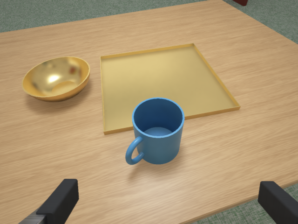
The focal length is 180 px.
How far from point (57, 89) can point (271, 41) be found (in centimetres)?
69.7

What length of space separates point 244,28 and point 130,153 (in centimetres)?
66.8

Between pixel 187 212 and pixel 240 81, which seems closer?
pixel 187 212

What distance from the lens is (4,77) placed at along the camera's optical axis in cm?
53.3

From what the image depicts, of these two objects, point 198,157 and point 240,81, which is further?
point 240,81

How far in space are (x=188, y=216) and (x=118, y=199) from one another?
11.5 centimetres

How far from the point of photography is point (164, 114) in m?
0.355

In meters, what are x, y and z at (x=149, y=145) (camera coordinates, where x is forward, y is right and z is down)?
(0.290, 0.001, 0.053)

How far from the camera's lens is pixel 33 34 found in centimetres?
71.1

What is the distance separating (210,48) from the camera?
59.7 centimetres

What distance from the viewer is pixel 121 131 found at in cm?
38.7

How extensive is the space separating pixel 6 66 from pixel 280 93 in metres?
0.790

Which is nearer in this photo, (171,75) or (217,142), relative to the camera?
(217,142)

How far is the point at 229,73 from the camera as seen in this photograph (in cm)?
50.8

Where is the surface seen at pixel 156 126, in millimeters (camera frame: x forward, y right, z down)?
(388, 16, 31)

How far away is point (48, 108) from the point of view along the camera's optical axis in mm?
444

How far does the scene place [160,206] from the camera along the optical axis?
0.291 meters
